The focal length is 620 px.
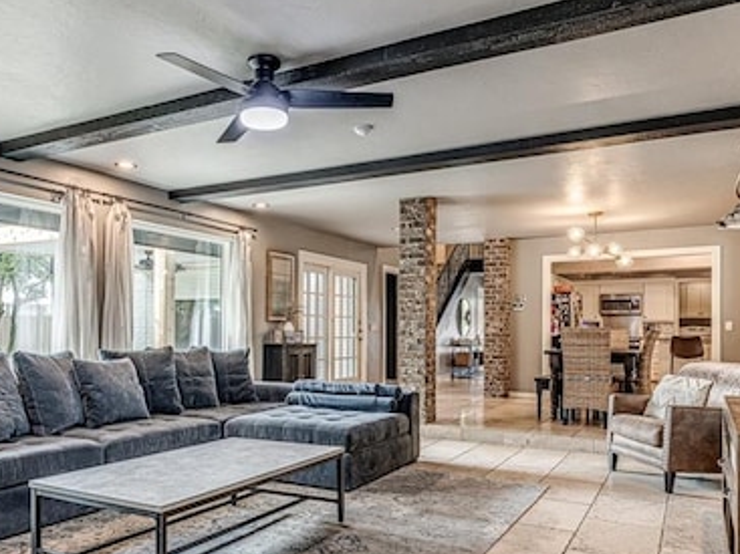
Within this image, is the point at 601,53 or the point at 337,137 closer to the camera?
the point at 601,53

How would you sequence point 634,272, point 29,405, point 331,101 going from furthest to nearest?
1. point 634,272
2. point 29,405
3. point 331,101

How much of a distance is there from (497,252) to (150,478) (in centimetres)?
744

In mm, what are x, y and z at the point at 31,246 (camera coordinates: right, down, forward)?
(-2903, -247, 5179)

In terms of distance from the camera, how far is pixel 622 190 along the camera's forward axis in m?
6.47

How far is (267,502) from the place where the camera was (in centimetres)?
384

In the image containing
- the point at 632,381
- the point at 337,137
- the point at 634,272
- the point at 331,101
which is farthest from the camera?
the point at 634,272

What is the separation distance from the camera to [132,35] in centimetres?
310

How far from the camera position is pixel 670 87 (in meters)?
3.88

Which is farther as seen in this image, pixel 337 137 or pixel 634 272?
pixel 634 272

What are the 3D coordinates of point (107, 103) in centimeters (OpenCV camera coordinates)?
(-169, -109, 404)

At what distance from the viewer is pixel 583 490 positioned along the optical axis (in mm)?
4326

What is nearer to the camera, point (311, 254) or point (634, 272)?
point (311, 254)

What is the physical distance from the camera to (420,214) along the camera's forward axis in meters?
6.69

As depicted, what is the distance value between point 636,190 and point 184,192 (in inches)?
179

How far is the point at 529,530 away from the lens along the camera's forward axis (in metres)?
3.39

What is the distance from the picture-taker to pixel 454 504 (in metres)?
3.85

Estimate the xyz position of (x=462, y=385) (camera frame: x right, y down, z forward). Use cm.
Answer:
(168, 203, 1133)

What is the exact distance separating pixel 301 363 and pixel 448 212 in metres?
2.59

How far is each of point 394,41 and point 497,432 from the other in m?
4.19

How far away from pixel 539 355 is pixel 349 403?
192 inches

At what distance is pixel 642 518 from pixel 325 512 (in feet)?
6.24

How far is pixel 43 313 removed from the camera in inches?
204
